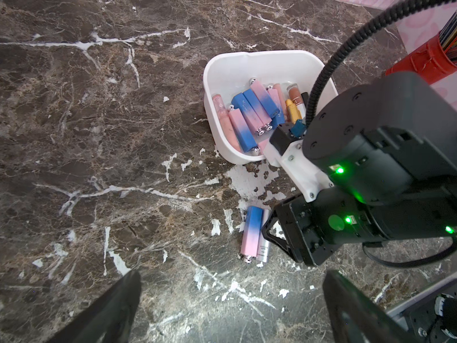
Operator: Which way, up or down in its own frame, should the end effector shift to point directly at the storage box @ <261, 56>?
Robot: The gripper should go up.
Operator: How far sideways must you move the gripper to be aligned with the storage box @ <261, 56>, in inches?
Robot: Close to 1.9 in to the right.
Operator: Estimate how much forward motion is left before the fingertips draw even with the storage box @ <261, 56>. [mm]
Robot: 308 mm along the approach axis.
